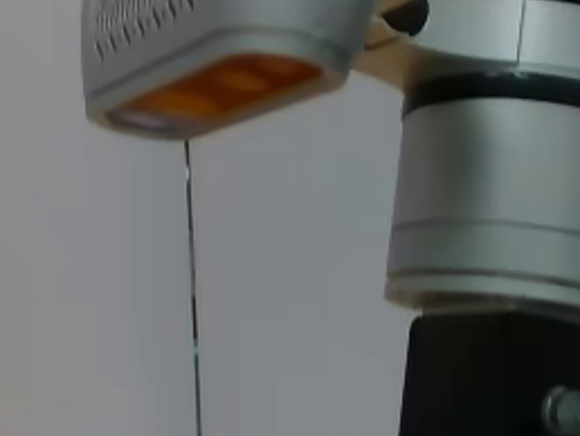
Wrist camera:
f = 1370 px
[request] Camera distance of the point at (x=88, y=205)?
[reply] The distance from the camera to the point at (x=88, y=205) is 84.5 cm.
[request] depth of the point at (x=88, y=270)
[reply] Seen from the camera, the point at (x=88, y=270) lies at a depth of 84.0 cm.
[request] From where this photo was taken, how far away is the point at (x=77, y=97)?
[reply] The distance between the lens and the point at (x=77, y=97) is 84.2 cm.
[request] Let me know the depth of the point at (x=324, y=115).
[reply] The point at (x=324, y=115) has a depth from the camera of 90.8 cm.
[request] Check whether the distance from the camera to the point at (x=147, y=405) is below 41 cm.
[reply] No
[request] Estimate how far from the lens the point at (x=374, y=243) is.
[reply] Seen from the camera, the point at (x=374, y=243) lies at a depth of 89.1 cm.
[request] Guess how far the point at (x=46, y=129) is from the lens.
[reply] The camera's distance to the point at (x=46, y=129) comes out to 81.2 cm.
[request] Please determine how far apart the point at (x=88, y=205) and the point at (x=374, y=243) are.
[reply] The point at (x=88, y=205) and the point at (x=374, y=243) are 18.5 cm apart.
